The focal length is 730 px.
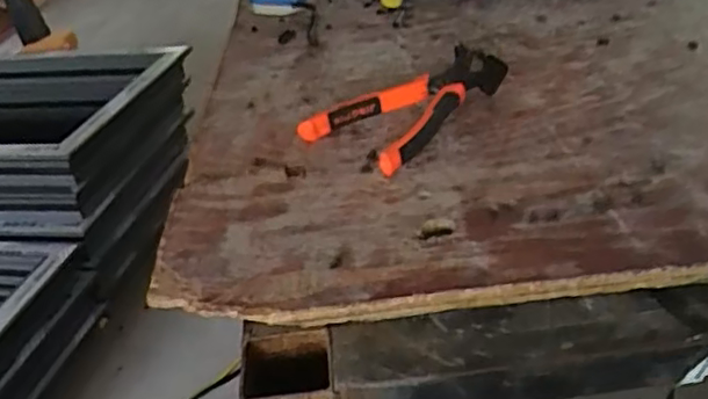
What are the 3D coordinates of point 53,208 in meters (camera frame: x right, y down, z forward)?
(-0.545, 0.016, 1.326)

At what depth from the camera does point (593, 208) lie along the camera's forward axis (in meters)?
0.44

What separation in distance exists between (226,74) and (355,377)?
0.41 m

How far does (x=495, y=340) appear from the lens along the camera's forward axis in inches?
15.12

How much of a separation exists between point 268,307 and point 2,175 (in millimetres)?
1089

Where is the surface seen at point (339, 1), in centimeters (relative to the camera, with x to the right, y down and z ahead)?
(-1.8, -24.1, 88.7)

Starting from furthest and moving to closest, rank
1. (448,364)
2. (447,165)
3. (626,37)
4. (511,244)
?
(626,37) > (447,165) > (511,244) > (448,364)

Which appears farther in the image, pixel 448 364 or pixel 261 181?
pixel 261 181

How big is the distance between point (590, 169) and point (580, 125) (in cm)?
6.7

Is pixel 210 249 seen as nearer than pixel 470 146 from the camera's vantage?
Yes

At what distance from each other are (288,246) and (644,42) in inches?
16.51

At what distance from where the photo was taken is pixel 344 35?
79.0 centimetres

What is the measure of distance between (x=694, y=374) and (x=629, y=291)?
0.170 ft

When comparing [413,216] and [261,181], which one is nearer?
[413,216]

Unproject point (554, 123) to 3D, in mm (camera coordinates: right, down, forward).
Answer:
(149, -57, 543)

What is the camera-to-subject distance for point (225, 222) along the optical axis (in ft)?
1.56

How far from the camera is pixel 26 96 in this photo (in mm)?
1738

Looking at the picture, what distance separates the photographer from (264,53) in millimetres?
763

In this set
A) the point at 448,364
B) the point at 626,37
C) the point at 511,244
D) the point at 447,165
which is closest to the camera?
the point at 448,364

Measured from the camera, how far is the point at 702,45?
2.121 ft

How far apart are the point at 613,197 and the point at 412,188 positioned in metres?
0.13

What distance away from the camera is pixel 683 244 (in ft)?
1.31

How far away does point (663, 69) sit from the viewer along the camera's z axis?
61.0 centimetres
